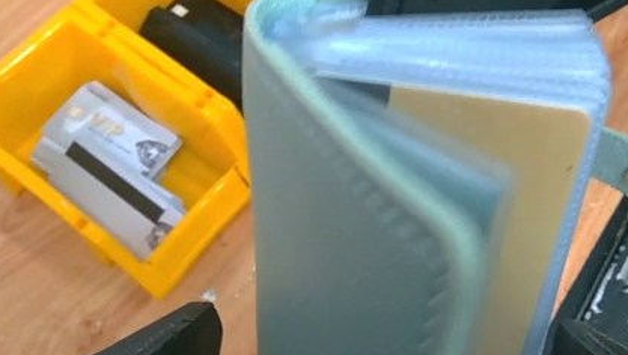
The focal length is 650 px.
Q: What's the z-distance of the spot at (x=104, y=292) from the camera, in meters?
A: The spot at (x=104, y=292) has a depth from the camera of 0.479 m.
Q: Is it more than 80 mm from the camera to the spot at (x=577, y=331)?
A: yes
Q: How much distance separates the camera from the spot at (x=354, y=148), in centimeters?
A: From the lens, the spot at (x=354, y=148) is about 7.7 cm away.
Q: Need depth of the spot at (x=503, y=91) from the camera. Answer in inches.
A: The spot at (x=503, y=91) sits 4.3 in from the camera.
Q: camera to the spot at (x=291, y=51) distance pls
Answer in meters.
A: The range from the camera to the spot at (x=291, y=51) is 0.117 m.
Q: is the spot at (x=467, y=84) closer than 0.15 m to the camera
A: yes
